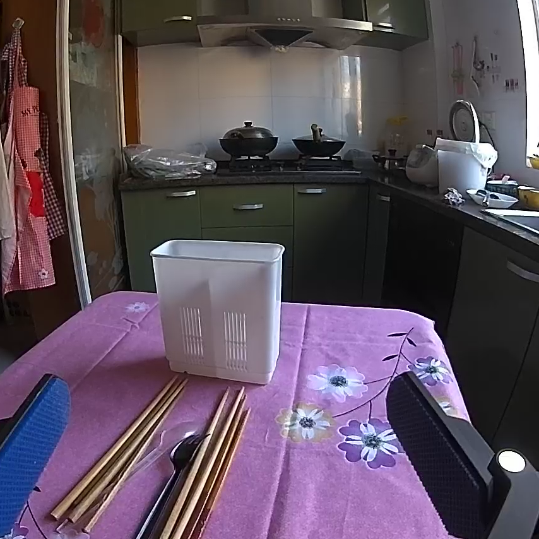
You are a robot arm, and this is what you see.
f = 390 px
For a two-finger grasp, how wide is the white holder? Report lengths in centimeters.
14.3 centimetres
Camera-wise, the black fork or the white holder, which is closer?
the black fork
